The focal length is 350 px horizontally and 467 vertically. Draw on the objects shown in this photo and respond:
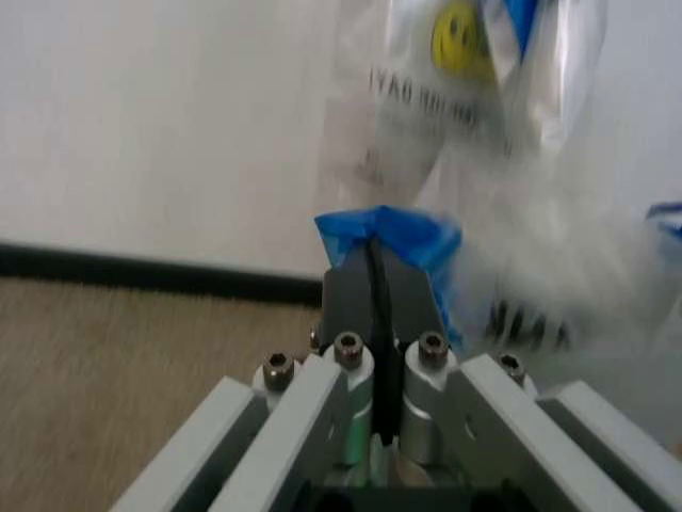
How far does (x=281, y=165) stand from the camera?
49.0 cm

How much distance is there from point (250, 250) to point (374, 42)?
0.310 m

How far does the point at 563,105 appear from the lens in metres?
0.347

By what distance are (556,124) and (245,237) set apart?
42.2 cm

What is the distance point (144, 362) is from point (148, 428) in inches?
3.26

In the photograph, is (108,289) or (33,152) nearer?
(33,152)

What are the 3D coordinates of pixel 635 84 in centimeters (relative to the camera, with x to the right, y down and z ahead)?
(42.1, -18.7, 48.9)

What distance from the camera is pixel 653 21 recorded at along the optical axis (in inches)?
17.73

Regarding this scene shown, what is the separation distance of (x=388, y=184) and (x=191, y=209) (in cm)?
29.7

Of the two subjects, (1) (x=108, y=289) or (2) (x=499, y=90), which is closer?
(2) (x=499, y=90)

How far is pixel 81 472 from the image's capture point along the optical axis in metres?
0.396

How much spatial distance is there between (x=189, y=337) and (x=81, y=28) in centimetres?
32.8

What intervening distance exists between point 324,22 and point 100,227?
394 mm

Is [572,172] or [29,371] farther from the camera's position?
[572,172]

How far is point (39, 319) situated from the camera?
0.500 meters

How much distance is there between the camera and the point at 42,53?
395 millimetres

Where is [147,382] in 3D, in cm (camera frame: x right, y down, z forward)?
(-26.8, 12.8, 47.6)

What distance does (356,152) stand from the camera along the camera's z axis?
39.1 centimetres

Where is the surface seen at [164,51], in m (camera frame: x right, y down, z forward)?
(-0.209, -0.185, 0.406)

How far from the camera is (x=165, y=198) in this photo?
0.496 m

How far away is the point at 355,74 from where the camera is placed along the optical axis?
0.369 meters
